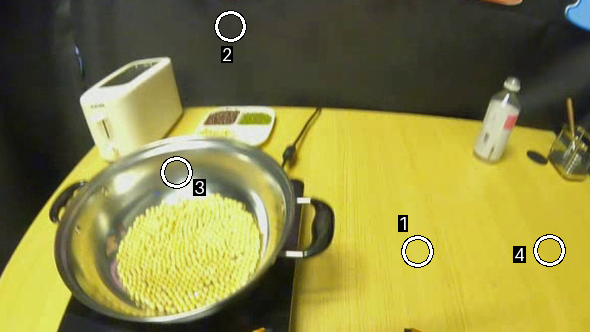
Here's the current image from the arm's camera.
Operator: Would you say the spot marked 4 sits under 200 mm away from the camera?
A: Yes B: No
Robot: B: No
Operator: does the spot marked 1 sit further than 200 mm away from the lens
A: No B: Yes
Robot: B: Yes
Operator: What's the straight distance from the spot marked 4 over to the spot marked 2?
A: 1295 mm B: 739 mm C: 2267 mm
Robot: B: 739 mm
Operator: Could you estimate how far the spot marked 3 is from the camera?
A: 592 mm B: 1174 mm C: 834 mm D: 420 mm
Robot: D: 420 mm
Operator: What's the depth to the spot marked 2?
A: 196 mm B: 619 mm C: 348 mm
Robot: B: 619 mm
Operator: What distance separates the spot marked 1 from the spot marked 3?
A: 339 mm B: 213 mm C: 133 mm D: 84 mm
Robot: A: 339 mm
